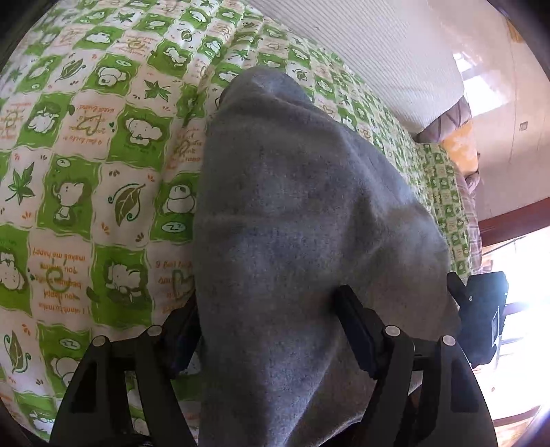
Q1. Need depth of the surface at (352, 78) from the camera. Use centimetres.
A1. 30.7

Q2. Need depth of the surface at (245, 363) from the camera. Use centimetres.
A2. 7.3

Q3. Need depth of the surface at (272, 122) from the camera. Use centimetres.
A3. 9.9

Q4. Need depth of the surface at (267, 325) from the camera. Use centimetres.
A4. 8.0

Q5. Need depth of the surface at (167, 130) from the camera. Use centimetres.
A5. 11.6

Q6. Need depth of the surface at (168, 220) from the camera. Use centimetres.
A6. 10.7

